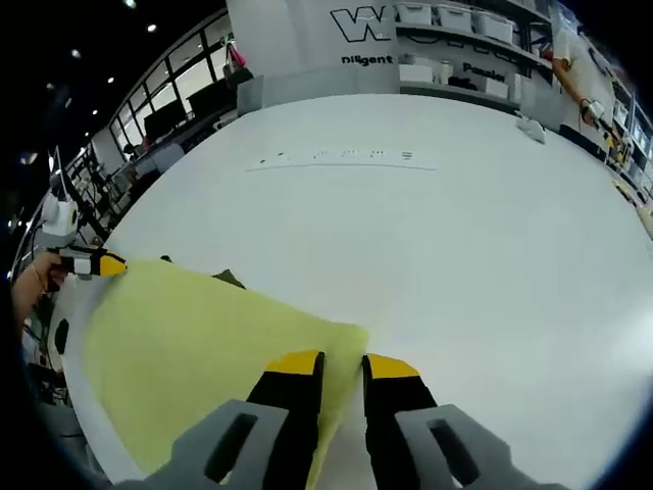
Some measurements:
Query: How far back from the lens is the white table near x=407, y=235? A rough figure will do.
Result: Approximately 18 cm.
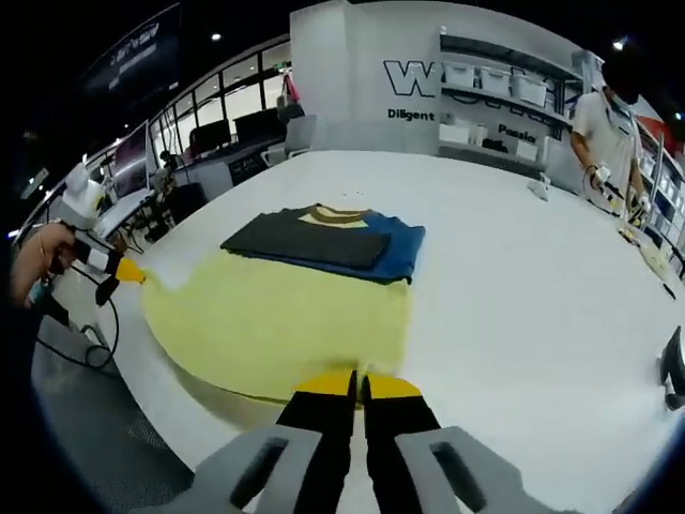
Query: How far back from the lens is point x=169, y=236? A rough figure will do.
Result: Approximately 48 cm.
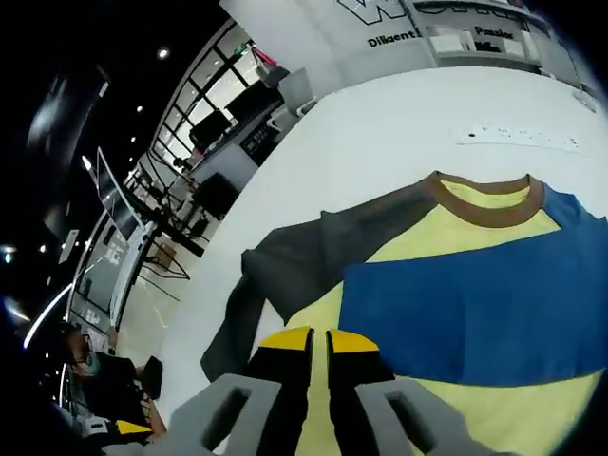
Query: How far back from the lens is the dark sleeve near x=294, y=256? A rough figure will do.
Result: Approximately 21 cm.
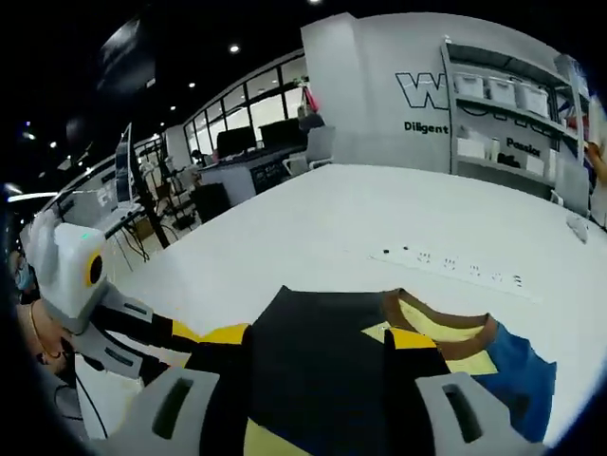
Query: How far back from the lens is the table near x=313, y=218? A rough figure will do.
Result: Approximately 43 cm.
